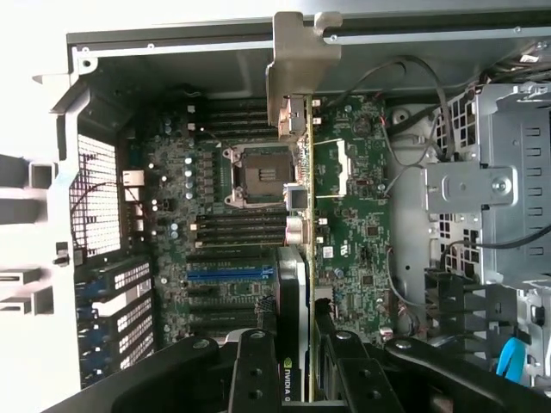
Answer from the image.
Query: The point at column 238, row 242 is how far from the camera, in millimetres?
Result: 403 mm
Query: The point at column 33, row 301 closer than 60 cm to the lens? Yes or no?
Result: yes
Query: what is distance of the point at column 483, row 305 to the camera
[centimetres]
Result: 32.5 cm
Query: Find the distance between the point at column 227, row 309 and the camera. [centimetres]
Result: 40.7 cm
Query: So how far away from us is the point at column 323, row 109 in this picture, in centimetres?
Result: 38.6 cm
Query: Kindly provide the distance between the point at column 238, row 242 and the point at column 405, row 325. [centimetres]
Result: 22.5 cm
